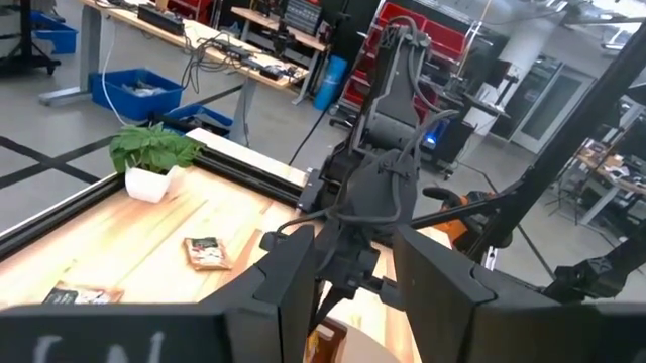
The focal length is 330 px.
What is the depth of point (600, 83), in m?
0.56
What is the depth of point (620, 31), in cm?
428.2
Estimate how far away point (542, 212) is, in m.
4.33
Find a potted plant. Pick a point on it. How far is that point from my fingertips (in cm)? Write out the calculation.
Where the fingertips would meet: pixel (355, 241), depth ≈ 11.0 cm
Potted plant: pixel (151, 150), depth ≈ 52.6 cm
Ahead = object depth - fingertip depth = 52.6 - 11.0 = 41.6 cm
Right of the fingertips ≈ -29.1 cm
Down from the fingertips ≈ -7.4 cm
Total distance = √(ahead² + right² + down²) = √(41.6² + (-29.1)² + (-7.4)²) = 51.3 cm
